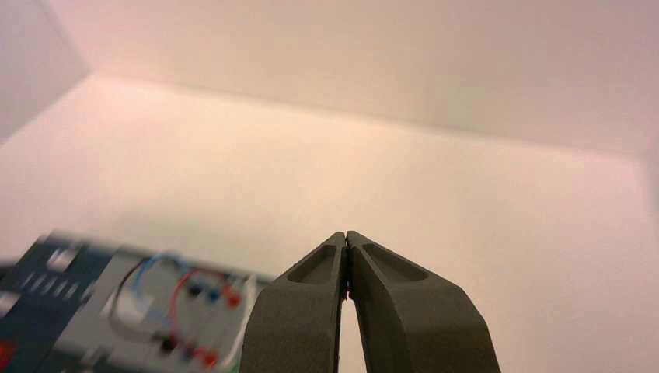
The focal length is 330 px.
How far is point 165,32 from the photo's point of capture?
61.3cm

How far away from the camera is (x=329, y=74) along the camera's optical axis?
571 millimetres

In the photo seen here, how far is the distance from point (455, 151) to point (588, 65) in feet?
0.67

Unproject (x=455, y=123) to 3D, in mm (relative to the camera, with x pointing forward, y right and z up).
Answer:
(563, 223, 111)

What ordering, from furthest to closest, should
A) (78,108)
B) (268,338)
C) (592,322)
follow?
1. (78,108)
2. (592,322)
3. (268,338)

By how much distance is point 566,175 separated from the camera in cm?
51.1

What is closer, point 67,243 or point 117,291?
point 117,291

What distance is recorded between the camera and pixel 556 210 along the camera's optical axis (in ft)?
1.55

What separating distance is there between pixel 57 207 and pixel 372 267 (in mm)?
631

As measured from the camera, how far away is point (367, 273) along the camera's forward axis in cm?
9.8

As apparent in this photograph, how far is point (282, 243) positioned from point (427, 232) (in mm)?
207

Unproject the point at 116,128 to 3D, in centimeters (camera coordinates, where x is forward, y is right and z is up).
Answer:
(65.2, -41.4, 11.9)

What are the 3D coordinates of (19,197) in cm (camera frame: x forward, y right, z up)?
(55.4, -51.5, -1.6)

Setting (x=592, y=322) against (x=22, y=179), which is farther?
(x=22, y=179)

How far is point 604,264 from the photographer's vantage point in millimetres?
422

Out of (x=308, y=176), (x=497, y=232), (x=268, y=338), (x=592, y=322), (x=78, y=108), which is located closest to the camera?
(x=268, y=338)

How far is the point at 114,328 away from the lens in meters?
0.33

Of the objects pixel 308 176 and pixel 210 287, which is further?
pixel 308 176

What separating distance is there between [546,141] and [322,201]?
1.240 ft

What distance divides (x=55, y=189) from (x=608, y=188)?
889 millimetres

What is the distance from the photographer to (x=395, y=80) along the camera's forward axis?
1.767 ft

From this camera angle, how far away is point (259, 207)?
51.3 cm

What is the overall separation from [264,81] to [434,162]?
344 mm
